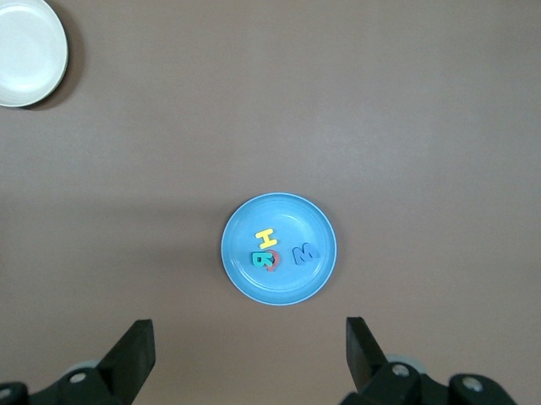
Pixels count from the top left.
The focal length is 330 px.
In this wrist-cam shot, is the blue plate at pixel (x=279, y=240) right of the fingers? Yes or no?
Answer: Yes
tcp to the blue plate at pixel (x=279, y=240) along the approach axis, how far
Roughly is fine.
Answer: 41 cm
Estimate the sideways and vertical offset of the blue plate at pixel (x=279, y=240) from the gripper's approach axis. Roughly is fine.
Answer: 3 cm to the right and 5 cm down
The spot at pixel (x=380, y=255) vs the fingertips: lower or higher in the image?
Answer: Higher
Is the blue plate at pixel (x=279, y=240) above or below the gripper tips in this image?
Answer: Above
